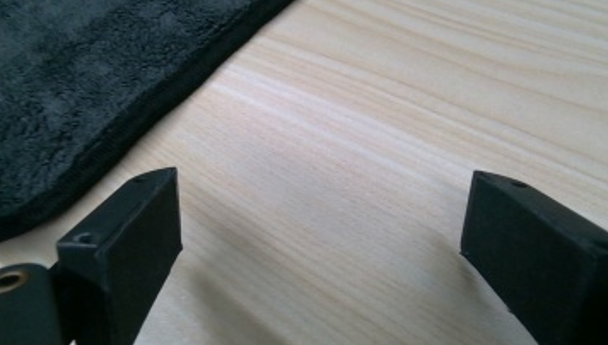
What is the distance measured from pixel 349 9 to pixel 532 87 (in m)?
0.079

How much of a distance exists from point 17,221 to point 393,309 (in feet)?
0.388

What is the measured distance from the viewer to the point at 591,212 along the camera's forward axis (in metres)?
0.114

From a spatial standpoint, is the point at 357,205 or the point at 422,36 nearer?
the point at 357,205

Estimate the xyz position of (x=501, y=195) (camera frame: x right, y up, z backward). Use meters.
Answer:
(0.041, -0.005, -0.080)

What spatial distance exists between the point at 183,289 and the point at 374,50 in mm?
113

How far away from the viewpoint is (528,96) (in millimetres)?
136

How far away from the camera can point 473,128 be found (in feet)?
0.427

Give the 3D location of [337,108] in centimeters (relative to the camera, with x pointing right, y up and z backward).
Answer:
(1.2, 2.3, -13.6)

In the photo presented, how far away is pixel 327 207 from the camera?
4.60 inches

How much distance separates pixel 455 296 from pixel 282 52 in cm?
10.8

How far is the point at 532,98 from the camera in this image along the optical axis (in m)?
0.136

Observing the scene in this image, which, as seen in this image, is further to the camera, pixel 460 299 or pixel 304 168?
pixel 304 168

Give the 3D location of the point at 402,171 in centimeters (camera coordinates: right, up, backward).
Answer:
(3.2, 0.0, -12.3)

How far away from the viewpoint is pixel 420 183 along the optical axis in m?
0.120

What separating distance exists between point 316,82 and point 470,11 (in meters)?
0.077

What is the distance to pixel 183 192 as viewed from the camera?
0.121m

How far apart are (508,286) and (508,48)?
107 millimetres

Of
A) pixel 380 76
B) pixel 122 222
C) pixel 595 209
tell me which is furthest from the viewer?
pixel 380 76

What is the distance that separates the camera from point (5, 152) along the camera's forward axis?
125mm

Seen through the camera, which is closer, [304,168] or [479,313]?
[479,313]

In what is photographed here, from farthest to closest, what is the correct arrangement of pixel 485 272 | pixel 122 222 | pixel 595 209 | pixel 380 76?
1. pixel 380 76
2. pixel 595 209
3. pixel 485 272
4. pixel 122 222

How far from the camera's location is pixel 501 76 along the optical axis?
0.464 feet
